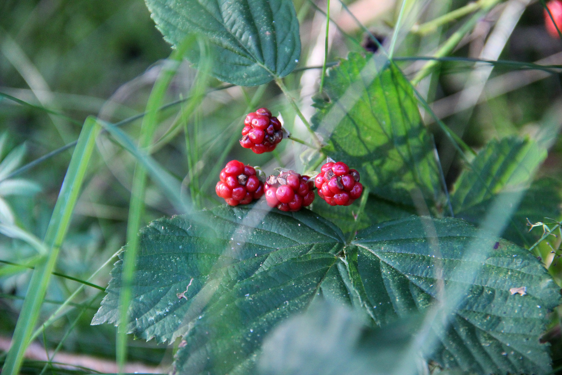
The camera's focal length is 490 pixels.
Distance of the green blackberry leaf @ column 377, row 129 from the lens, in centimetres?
~12.5 cm

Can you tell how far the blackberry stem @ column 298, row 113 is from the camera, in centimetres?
~11.5 cm

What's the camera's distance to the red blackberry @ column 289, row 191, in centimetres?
~10.5 cm

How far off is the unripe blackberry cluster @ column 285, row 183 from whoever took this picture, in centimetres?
~10.7 cm

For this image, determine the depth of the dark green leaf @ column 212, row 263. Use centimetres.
~10.5 cm

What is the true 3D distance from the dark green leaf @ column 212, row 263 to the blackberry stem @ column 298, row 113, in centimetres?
~4.0 cm

